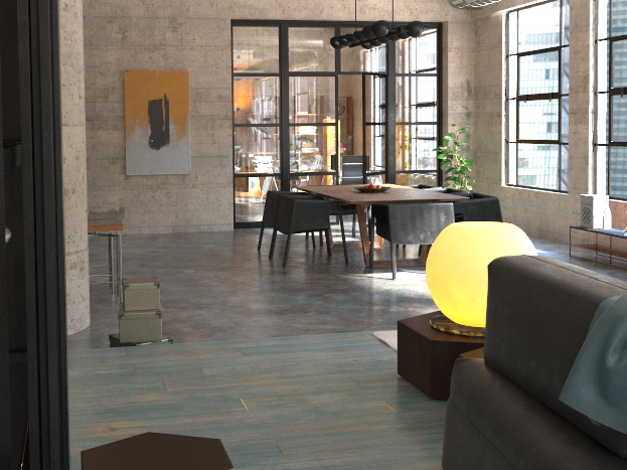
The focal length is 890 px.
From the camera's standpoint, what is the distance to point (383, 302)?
7783mm

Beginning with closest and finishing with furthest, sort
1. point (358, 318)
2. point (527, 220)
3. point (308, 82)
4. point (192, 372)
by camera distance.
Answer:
1. point (192, 372)
2. point (358, 318)
3. point (527, 220)
4. point (308, 82)

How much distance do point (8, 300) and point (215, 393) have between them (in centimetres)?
160

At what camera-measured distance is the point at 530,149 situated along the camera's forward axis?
1248 cm

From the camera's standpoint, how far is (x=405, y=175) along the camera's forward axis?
14029mm

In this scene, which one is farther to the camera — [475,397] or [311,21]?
[311,21]

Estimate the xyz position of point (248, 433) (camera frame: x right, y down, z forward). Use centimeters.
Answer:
(-23, 69, 316)

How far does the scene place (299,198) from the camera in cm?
1036

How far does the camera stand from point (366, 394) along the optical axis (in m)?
3.62

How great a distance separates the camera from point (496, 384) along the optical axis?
2472mm

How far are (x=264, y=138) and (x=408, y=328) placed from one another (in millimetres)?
9878

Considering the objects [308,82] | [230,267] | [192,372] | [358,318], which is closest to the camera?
[192,372]

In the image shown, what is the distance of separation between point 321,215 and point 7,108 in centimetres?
772

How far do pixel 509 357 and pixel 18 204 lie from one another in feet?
4.37

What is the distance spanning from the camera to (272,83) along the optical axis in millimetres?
13307

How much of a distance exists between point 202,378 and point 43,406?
8.50 ft

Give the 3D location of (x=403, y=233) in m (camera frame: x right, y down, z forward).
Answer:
(0.89, -0.01, 8.95)

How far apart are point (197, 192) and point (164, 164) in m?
0.64

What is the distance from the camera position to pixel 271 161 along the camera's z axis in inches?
529

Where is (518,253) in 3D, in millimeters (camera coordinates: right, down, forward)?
(803, 69, 3556)

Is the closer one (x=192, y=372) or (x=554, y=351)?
(x=554, y=351)

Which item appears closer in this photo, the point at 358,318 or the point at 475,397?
the point at 475,397

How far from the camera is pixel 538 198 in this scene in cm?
1220
